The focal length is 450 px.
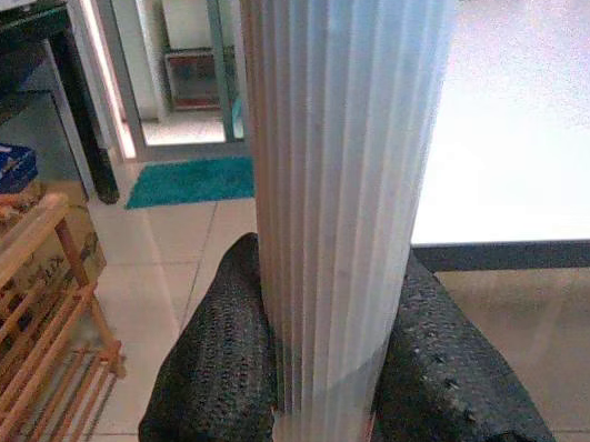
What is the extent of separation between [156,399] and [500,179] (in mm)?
254

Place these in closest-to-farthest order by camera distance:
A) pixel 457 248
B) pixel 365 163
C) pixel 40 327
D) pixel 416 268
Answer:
1. pixel 365 163
2. pixel 416 268
3. pixel 457 248
4. pixel 40 327

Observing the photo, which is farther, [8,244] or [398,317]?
[8,244]

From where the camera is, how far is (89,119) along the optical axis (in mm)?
1436

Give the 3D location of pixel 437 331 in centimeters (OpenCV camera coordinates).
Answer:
(2.0, 1.6, 6.4)

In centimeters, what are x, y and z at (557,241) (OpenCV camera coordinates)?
(12.7, 1.0, 21.9)

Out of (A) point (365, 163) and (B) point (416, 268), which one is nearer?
(A) point (365, 163)

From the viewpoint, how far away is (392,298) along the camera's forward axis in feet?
0.211

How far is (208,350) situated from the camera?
0.061m

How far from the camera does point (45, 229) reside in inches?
27.62

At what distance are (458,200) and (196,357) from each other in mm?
216

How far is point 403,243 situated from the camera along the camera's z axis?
6.0cm

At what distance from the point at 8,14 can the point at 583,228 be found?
4.299 feet

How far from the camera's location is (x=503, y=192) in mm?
253

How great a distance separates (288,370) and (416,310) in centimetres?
2.2

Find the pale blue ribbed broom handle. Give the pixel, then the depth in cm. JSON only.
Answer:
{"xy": [349, 123], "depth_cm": 5.2}

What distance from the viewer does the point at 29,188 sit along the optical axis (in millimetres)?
1005

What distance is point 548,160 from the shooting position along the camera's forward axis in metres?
0.282
